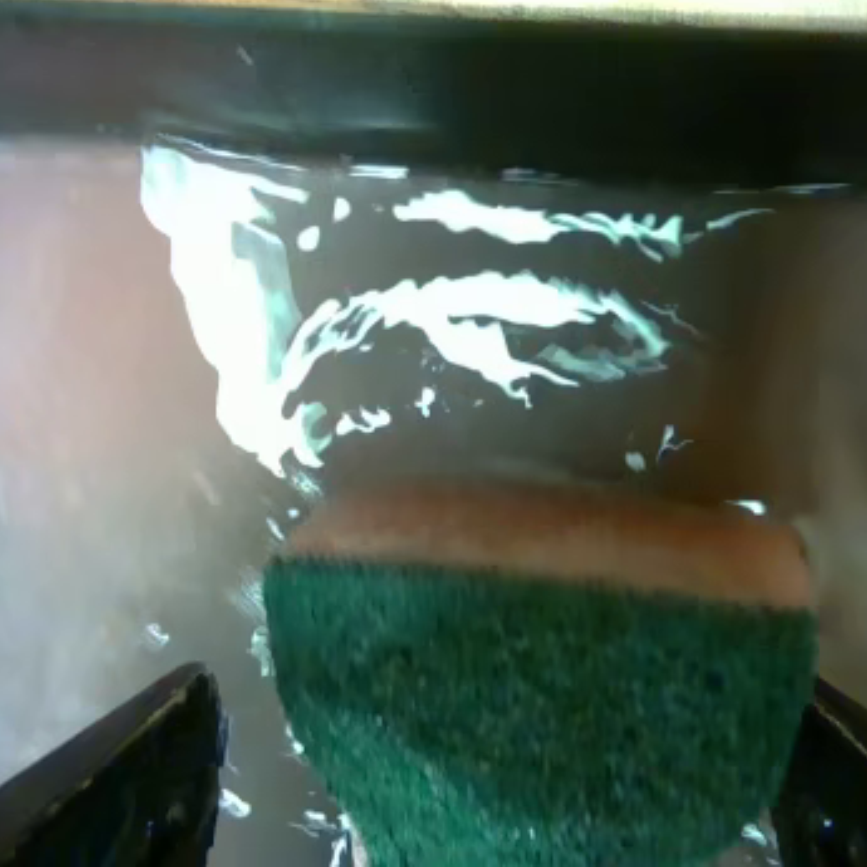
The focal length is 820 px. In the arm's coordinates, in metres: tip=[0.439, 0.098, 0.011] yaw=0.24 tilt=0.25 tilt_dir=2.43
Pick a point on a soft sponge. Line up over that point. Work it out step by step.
Soft sponge: at (536, 692)
Spot straight below the gripper: (488, 710)
Gap right in the picture ≈ 0.007 m
Gap up in the picture ≈ 0.010 m
Picture right, in the arm's axes = (cos(yaw), sin(yaw)) = (cos(0.24), sin(0.24)) = (0.971, 0.238)
Picture up, in the arm's axes = (-sin(yaw), cos(yaw)) = (-0.238, 0.971)
Move = gap right × picture right + gap up × picture up = 0.007 × (0.971, 0.238) + 0.010 × (-0.238, 0.971) = (0.004, 0.011) m
Target = tip + move = (0.439, 0.098) + (0.004, 0.011) = (0.443, 0.109) m
Length of the move = √(0.004² + 0.011²) = 0.012 m
Lined up before the move (within 0.02 m)? 0.012 < 0.02, so yes
